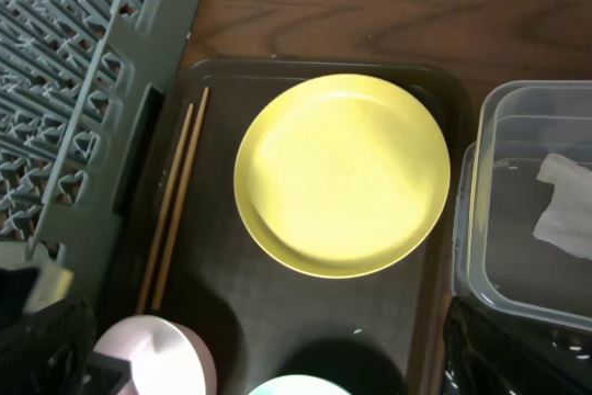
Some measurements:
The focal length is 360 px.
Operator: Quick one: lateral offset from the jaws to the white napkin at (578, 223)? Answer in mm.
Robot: right: 220 millimetres
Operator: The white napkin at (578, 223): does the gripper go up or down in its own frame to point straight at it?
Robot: down
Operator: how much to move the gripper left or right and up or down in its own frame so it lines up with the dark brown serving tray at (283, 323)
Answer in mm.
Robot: right: 16 millimetres / down: 159 millimetres
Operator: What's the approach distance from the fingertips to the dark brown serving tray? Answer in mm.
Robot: approx. 165 millimetres
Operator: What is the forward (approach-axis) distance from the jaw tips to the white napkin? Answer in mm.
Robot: approx. 147 millimetres
